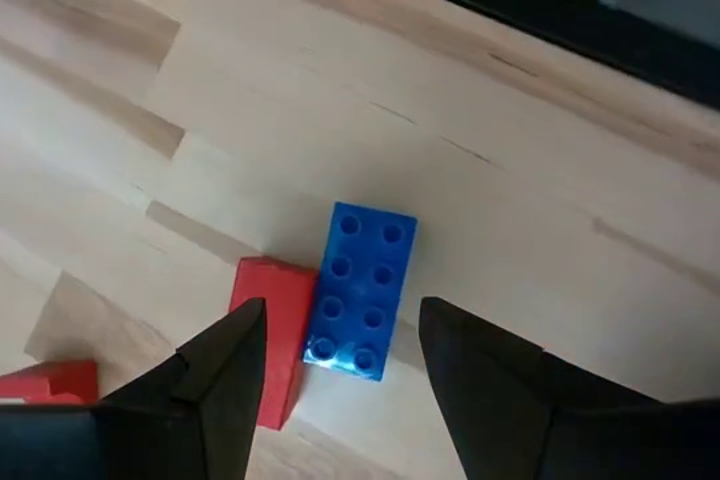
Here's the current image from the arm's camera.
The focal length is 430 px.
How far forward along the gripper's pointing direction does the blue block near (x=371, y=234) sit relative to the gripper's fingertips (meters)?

0.061 m.

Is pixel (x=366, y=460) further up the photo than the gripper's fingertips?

No.

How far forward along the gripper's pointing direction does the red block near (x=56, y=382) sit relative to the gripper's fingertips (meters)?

0.055 m.

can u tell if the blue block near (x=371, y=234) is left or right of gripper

Right.

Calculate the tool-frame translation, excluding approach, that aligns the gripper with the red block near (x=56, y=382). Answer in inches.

Left by 4.6 in, then down by 2.5 in.

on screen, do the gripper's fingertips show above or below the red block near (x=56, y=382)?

Above.

